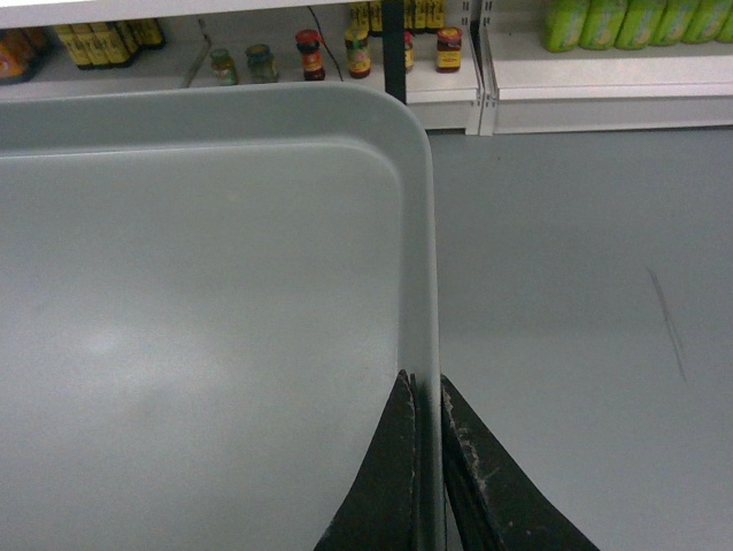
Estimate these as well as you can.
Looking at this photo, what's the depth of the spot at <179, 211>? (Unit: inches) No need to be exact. 6 inches
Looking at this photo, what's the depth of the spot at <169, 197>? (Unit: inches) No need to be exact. 6 inches
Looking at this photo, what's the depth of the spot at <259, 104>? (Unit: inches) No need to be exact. 6 inches
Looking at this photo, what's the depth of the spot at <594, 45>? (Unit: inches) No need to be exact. 54 inches
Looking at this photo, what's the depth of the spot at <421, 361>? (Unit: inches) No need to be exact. 3 inches
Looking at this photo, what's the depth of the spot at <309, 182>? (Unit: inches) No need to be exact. 6 inches
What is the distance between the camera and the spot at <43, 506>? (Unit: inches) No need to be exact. 4 inches
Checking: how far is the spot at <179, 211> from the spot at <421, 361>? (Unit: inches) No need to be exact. 4 inches
